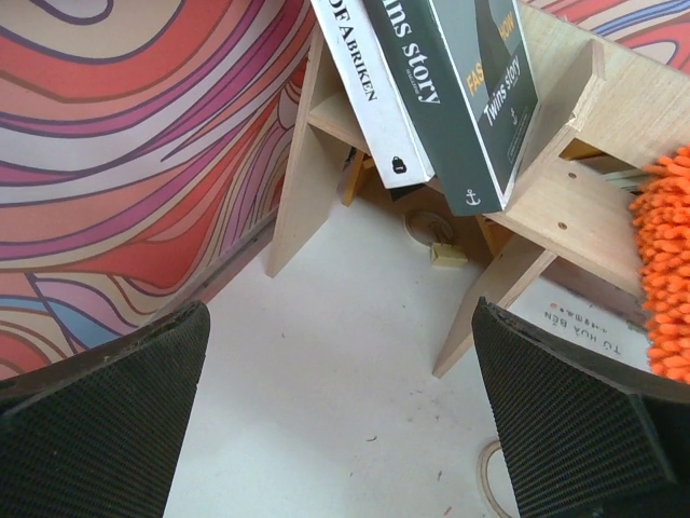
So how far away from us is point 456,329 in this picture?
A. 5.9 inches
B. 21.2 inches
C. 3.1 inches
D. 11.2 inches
B
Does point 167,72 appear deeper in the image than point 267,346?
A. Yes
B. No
B
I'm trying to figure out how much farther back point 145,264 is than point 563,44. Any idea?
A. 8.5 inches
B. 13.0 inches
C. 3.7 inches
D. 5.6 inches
C
